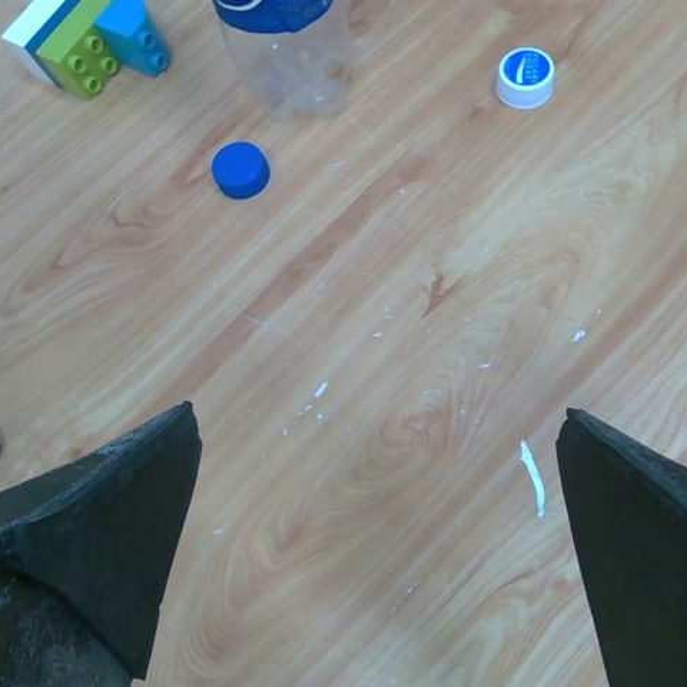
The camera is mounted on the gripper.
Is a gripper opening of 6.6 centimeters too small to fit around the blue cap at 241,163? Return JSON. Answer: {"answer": false}
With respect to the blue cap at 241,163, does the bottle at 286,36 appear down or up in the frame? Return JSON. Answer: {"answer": "up"}
